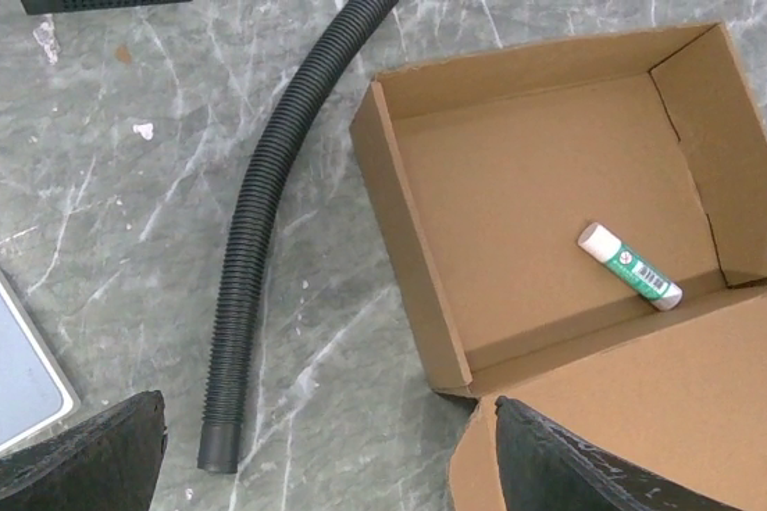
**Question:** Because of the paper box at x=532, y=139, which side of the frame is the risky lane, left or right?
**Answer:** Right.

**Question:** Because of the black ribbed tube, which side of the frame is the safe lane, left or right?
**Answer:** Right.

